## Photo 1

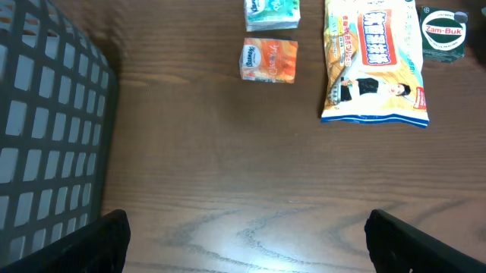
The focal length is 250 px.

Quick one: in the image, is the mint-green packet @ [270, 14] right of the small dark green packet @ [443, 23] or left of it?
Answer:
left
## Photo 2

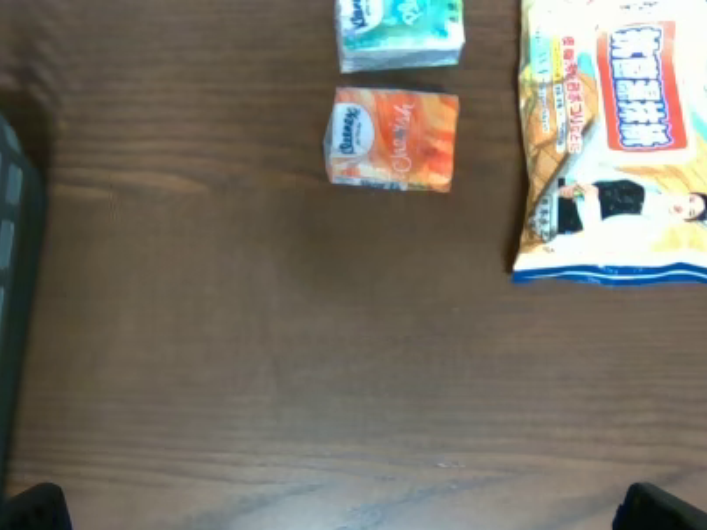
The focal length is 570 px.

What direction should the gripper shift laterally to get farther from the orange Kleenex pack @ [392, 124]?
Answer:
left
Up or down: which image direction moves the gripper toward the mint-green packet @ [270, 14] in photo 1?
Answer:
up
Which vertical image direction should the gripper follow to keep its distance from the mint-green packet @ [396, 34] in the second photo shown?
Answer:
down
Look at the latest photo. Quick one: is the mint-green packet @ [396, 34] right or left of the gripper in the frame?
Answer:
right
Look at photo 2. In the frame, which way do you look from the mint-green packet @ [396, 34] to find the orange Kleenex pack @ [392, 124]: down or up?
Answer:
down
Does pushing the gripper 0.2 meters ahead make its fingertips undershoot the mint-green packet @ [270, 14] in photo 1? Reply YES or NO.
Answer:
YES
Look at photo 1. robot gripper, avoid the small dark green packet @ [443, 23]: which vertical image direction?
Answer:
down
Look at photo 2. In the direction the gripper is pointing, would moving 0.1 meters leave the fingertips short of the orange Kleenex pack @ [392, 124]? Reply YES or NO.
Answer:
YES
